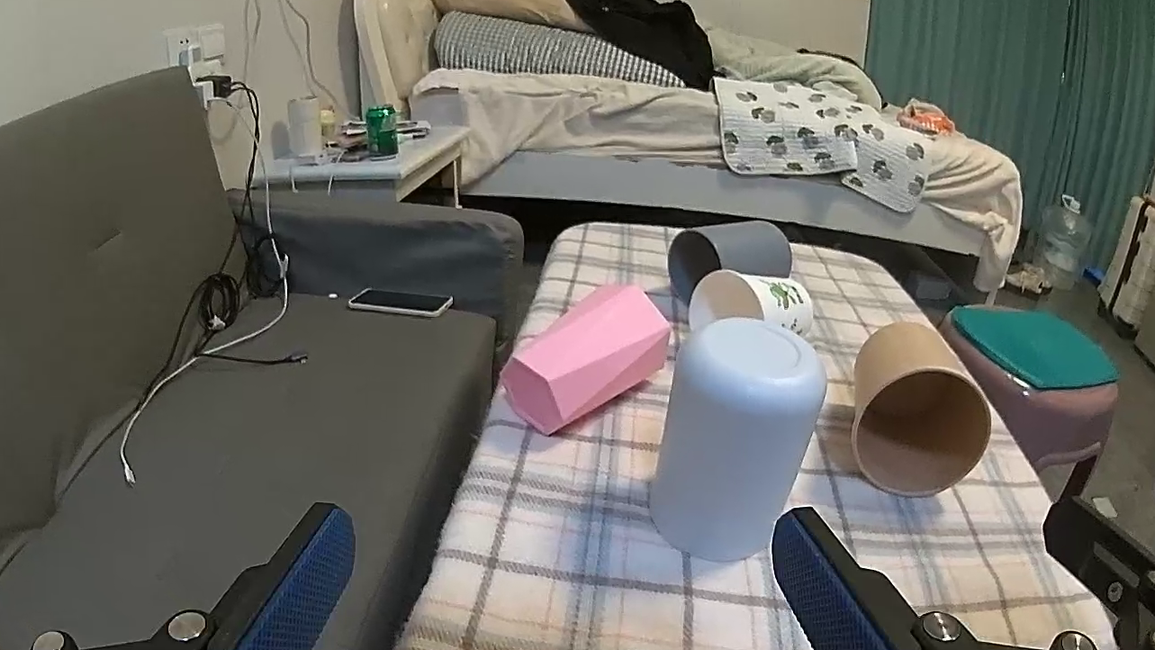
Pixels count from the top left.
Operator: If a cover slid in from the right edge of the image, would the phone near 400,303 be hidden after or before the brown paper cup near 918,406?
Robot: after
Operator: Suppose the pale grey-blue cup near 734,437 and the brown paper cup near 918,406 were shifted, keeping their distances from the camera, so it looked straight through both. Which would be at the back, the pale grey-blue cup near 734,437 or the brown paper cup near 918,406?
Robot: the brown paper cup
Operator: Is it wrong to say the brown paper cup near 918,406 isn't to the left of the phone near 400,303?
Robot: no
